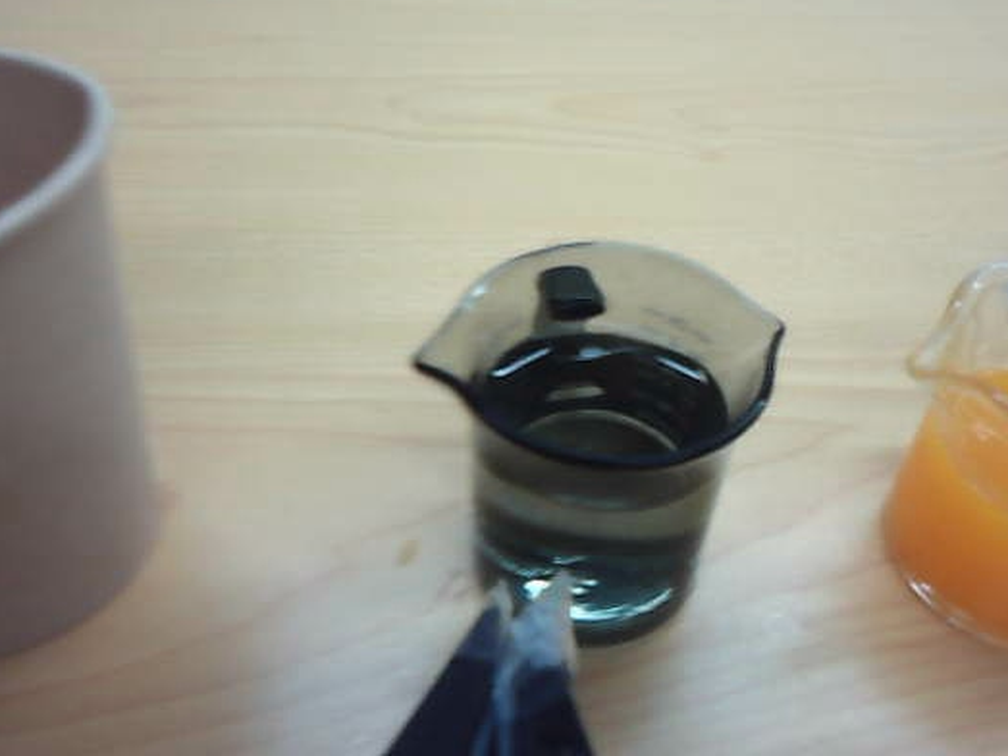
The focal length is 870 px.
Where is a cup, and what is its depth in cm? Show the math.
Location: (60, 515)
Edge pixels: (55, 64), (58, 631)
Size in the image = sqrt((58 - 55)^2 + (631 - 64)^2) = 567 px
Physical size: about 10.4 cm
Distance = focal length * physical size / size in the image = 870 * 10.4 / 567 = 16.0 cm
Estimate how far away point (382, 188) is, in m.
0.299
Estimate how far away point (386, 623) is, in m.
0.175
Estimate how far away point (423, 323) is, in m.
0.246
